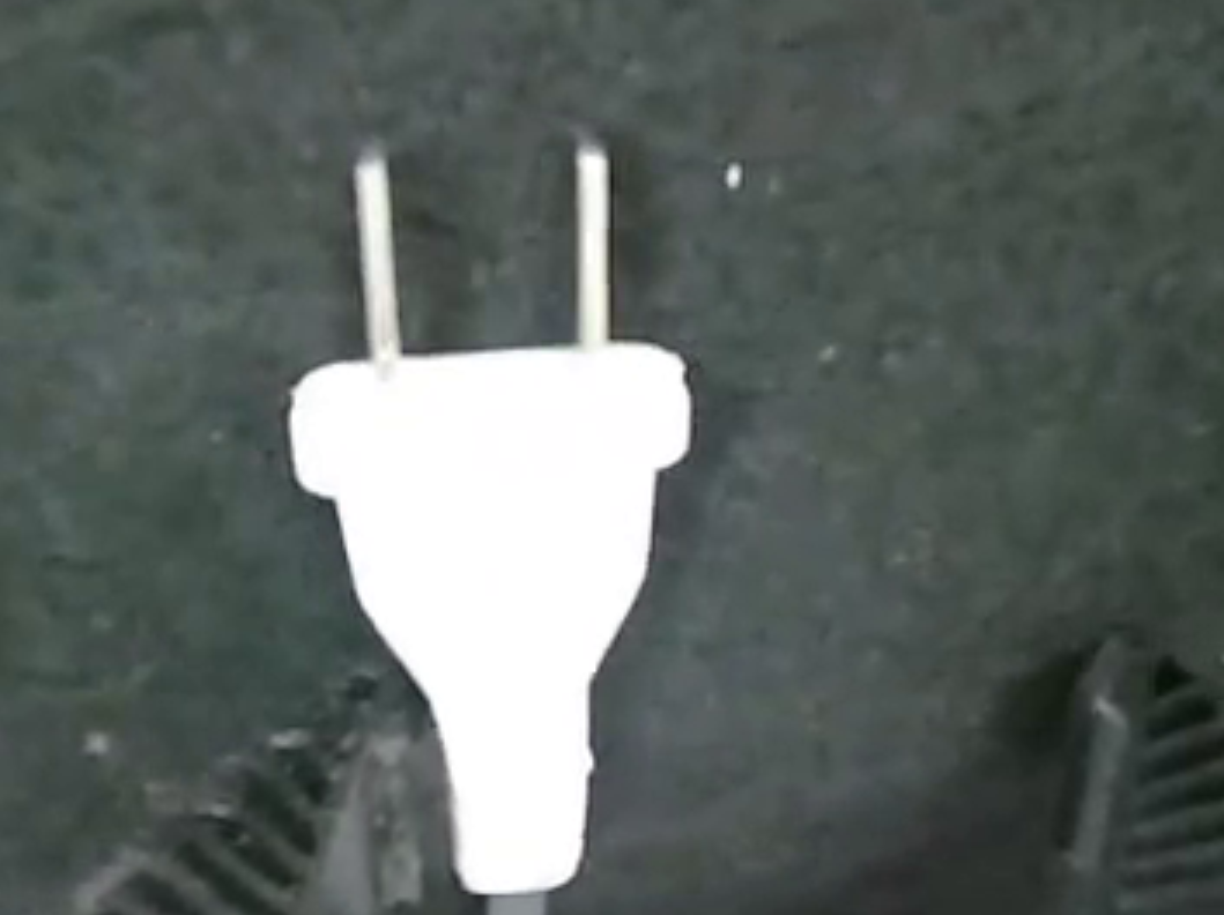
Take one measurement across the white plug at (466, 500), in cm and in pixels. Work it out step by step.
True span ≈ 2.4 cm
Edges: (297, 457), (650, 547)
Span in pixels = √((650 - 297)² + (547 - 457)²) = 364 px
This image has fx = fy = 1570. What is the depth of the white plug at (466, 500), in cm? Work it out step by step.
Distance = focal length · true span / span in pixels = 1570 · 2.4 / 364 = 10.4 cm
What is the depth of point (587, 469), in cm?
9.9
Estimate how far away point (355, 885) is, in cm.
10.5
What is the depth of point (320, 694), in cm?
11.6
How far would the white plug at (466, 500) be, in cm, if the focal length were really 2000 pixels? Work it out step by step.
Distance = focal length · true span / span in pixels = 2000 · 2.4 / 364 = 13.2 cm
